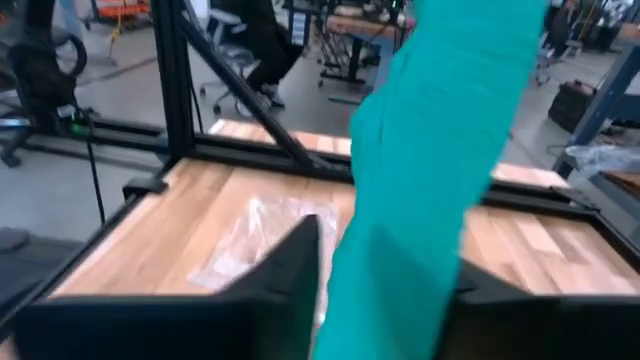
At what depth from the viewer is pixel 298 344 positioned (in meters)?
0.063

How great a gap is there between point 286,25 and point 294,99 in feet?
2.631

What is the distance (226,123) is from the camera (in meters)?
0.713

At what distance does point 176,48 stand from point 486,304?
0.537m

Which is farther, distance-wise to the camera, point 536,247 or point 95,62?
point 95,62

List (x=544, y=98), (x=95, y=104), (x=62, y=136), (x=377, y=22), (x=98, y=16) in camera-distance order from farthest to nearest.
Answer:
(x=544, y=98) > (x=98, y=16) > (x=95, y=104) > (x=377, y=22) > (x=62, y=136)

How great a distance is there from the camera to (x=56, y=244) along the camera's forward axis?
19.22 inches

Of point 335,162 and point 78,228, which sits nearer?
point 335,162

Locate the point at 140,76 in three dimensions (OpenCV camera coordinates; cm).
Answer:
(-163.1, -92.9, 292.5)

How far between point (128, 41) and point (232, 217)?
14.143ft

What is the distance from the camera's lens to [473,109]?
62 millimetres

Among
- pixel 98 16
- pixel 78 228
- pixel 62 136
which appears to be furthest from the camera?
pixel 98 16

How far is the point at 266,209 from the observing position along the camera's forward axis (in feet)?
1.567

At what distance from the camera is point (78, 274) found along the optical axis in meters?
0.343

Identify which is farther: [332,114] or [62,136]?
[332,114]

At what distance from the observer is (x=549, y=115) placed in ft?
11.445

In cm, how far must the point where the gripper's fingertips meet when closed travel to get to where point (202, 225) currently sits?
36.7

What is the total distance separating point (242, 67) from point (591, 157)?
2234 mm

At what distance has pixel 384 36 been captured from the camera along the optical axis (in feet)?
5.993

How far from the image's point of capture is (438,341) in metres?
0.064

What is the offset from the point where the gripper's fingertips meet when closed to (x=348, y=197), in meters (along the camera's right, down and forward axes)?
(0.039, 0.014, 0.425)

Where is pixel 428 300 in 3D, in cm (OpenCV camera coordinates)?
(2.3, 2.6, 6.7)

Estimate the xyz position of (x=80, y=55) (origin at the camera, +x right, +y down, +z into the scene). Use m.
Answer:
(-1.867, -0.960, 2.494)

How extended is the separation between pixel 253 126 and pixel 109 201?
1163 millimetres

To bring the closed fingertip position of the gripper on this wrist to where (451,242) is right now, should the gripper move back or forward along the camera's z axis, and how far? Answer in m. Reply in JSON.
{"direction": "back", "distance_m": 0.042}

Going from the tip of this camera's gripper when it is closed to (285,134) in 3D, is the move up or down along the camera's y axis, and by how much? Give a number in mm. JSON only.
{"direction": "up", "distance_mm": 91}

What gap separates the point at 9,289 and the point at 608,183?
1931mm
